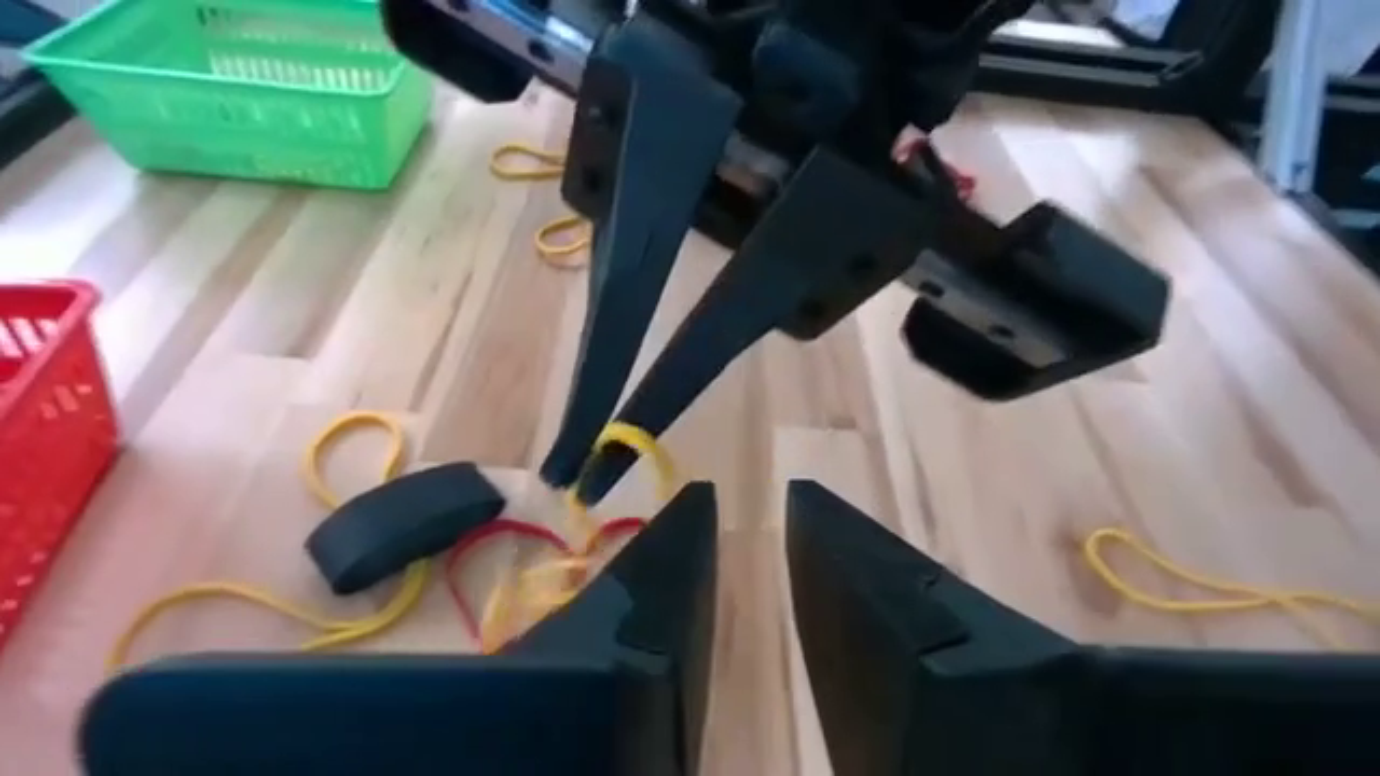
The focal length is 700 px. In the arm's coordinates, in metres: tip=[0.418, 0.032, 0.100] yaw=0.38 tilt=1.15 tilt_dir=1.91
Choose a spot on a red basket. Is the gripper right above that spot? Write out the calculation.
Red basket: pixel (59, 432)
Spot straight below the gripper: (700, 758)
Offset right in the image ≈ -0.187 m
Offset up in the image ≈ 0.069 m
Image right, in the arm's axes = (cos(yaw), sin(yaw)) = (cos(0.38), sin(0.38)) = (0.929, 0.371)
Image up, in the arm's axes = (-sin(yaw), cos(yaw)) = (-0.371, 0.929)
Move = offset right * image right + offset up * image up = -0.187 * (0.929, 0.371) + 0.069 * (-0.371, 0.929) = (-0.199, -0.005) m
Goal = tip + move = (0.418, 0.032) + (-0.199, -0.005) = (0.219, 0.027) m
Length of the move = sqrt((-0.199)^2 + (-0.005)^2) = 0.199 m
Lined up (within 0.02 m)? 0.199 >= 0.02, so no
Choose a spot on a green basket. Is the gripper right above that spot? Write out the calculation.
Green basket: pixel (261, 89)
Spot straight below the gripper: (700, 758)
Offset right in the image ≈ -0.196 m
Offset up in the image ≈ 0.245 m
Image right, in the arm's axes = (cos(yaw), sin(yaw)) = (cos(0.38), sin(0.38)) = (0.929, 0.371)
Image up, in the arm's axes = (-sin(yaw), cos(yaw)) = (-0.371, 0.929)
Move = offset right * image right + offset up * image up = -0.196 * (0.929, 0.371) + 0.245 * (-0.371, 0.929) = (-0.273, 0.155) m
Goal = tip + move = (0.418, 0.032) + (-0.273, 0.155) = (0.145, 0.187) m
Length of the move = sqrt((-0.273)^2 + 0.155^2) = 0.314 m
Lined up (within 0.02 m)? 0.314 >= 0.02, so no
